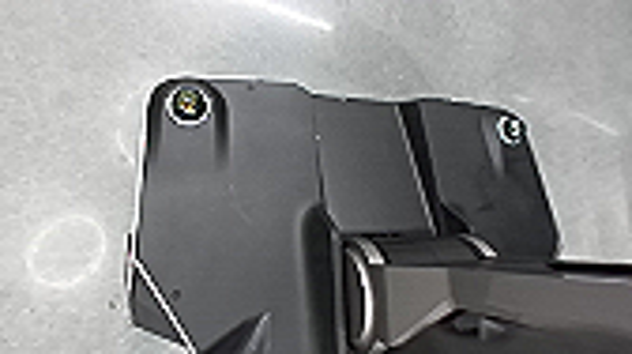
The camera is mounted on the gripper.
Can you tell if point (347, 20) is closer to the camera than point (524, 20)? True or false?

True

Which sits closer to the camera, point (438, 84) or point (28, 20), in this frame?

Point (28, 20)

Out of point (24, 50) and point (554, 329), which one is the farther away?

Point (24, 50)

